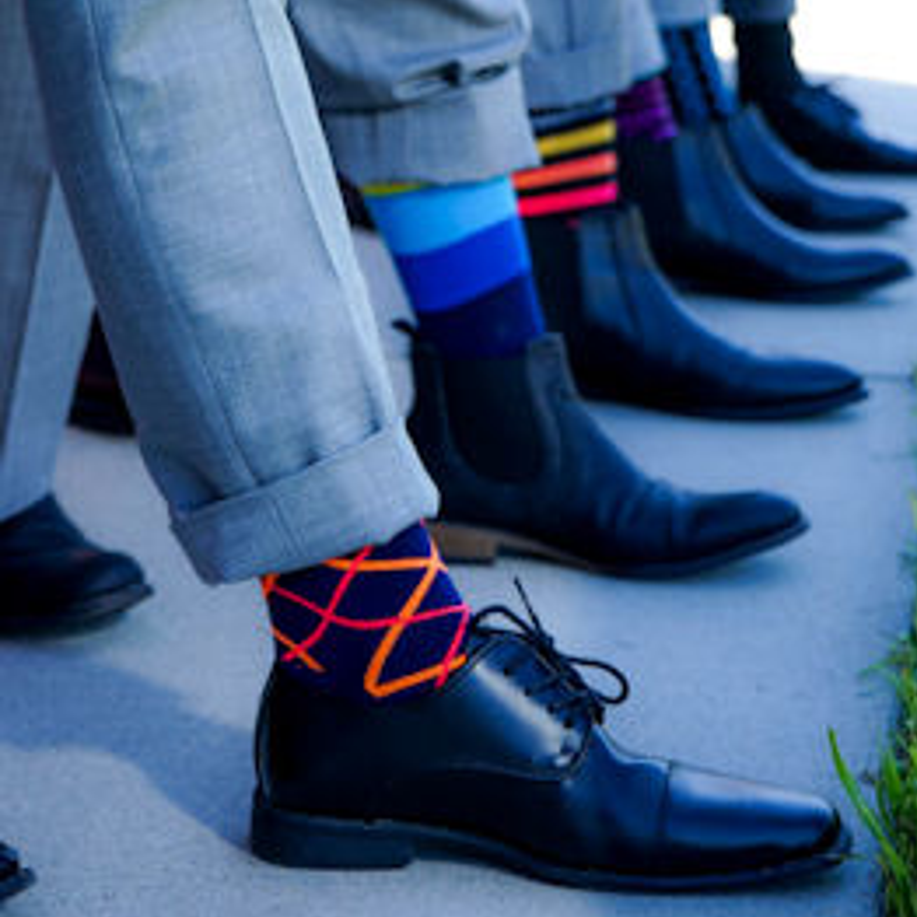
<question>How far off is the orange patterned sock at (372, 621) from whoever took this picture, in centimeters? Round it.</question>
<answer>Approximately 183 cm.</answer>
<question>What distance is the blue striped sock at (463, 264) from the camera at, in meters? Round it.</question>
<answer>Roughly 2.24 m.</answer>
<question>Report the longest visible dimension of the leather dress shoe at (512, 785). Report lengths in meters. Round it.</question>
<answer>I'd put the leather dress shoe at (512, 785) at 0.33 m.</answer>
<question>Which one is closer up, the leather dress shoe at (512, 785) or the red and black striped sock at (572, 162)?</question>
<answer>The leather dress shoe is the nearer one.</answer>
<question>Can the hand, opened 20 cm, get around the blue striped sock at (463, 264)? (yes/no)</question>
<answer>Yes.</answer>
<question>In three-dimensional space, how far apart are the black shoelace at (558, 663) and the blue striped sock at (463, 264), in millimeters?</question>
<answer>roughly 398 mm</answer>
